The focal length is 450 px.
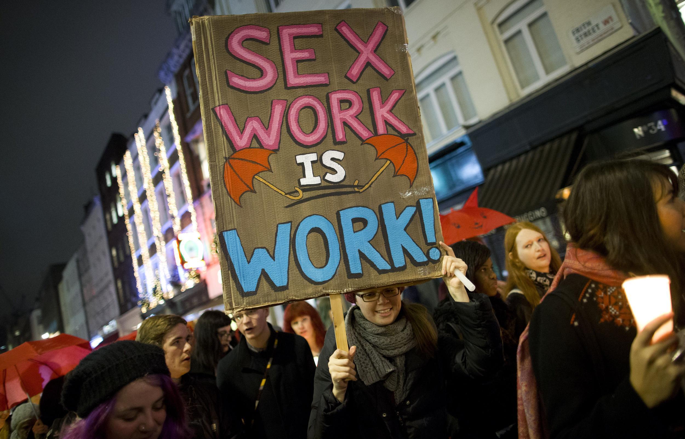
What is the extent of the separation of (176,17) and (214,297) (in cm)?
1487

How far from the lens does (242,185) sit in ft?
8.29

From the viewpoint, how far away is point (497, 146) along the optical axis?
10258 mm

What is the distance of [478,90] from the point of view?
10.6m

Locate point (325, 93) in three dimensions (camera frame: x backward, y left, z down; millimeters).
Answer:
(-2725, 102, -761)

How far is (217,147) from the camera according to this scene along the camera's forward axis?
8.39ft

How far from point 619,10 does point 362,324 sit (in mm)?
8450

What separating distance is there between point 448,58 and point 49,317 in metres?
59.4

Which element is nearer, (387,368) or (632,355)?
(632,355)

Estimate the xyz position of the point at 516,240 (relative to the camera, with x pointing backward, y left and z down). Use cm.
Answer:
(-417, -161, 20)

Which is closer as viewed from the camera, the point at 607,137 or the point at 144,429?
the point at 144,429

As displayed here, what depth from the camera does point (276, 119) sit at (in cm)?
264

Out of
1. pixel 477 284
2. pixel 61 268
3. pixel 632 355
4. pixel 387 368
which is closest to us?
pixel 632 355

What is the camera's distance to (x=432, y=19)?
11.4 metres

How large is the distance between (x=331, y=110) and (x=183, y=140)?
21.3 m

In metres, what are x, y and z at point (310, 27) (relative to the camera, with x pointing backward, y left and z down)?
(-2.80, 0.20, -1.19)

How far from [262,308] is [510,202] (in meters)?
7.69

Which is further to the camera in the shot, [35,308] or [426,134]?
[35,308]

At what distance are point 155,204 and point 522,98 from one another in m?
20.4

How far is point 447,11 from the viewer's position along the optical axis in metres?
11.0

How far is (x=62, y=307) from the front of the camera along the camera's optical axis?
49.1 meters

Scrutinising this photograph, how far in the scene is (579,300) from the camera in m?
1.54

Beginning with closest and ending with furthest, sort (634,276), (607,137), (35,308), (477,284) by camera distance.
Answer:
1. (634,276)
2. (477,284)
3. (607,137)
4. (35,308)
